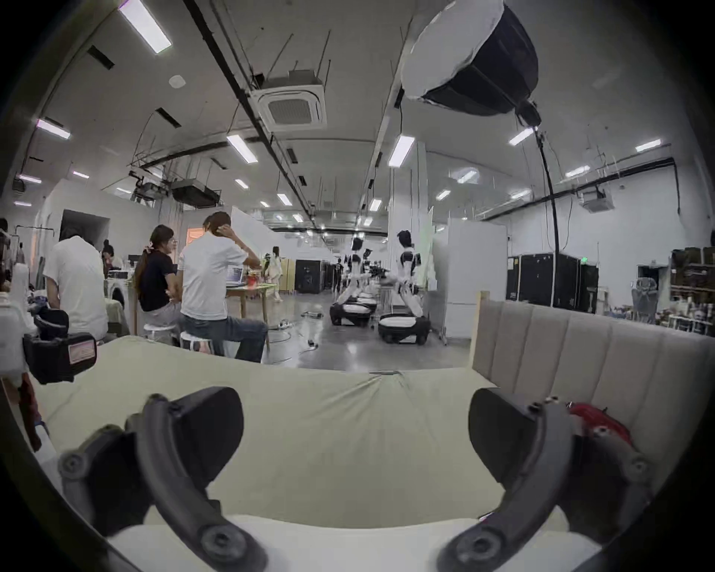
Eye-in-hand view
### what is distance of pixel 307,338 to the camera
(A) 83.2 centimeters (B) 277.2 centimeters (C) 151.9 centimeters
B

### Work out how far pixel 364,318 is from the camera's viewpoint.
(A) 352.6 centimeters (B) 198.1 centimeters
A

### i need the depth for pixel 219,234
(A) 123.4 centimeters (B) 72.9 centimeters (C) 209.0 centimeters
A

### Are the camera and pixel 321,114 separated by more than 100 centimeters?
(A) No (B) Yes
B

